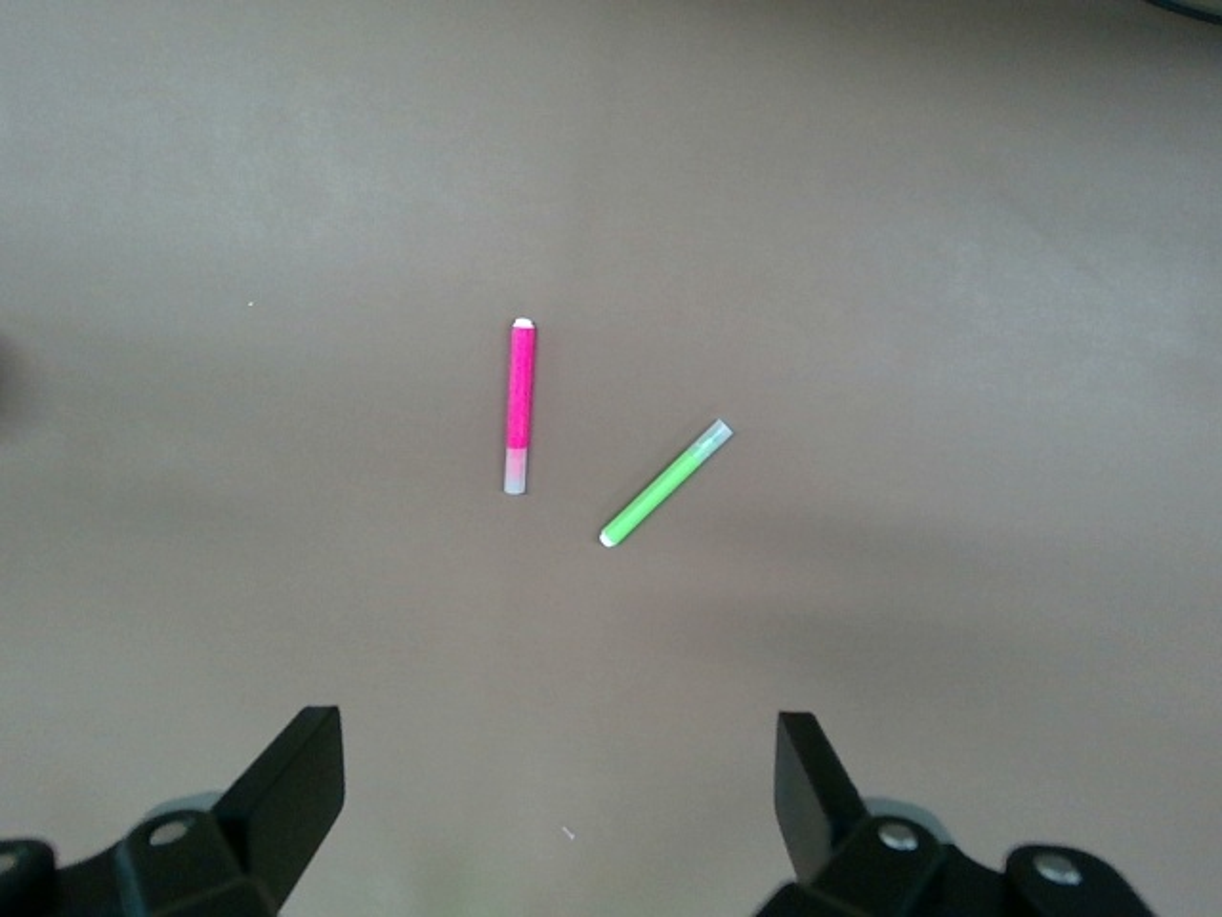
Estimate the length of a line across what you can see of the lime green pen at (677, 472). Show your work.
Physical size ≈ 13.3 cm
Opposite edges: (602, 544), (727, 425)
Size in the image = √((727 - 602)² + (544 - 425)²) = 173 px
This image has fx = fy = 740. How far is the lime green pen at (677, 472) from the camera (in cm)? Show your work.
Depth = focal length × physical size / size in the image = 740 × 13.3 / 173 = 56.9 cm
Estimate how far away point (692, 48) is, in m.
0.522
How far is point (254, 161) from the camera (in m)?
0.531
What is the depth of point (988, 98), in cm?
53.1
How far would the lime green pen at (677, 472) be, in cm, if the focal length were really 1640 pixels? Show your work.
Depth = focal length × physical size / size in the image = 1640 × 13.3 / 173 = 126.1 cm
